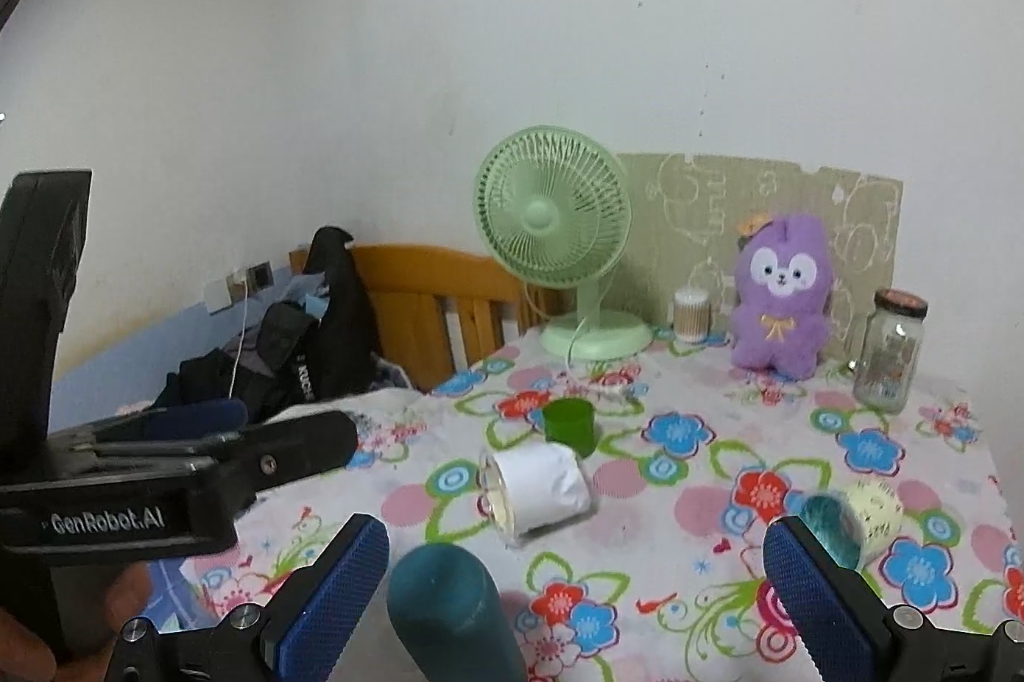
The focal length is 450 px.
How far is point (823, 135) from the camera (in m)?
0.49
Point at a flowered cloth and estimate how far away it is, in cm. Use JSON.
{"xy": [674, 678], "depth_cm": 23.8}
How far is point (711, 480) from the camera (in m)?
0.41
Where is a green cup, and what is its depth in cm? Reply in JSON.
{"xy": [568, 419], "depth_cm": 46.5}
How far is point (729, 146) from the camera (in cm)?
56.6
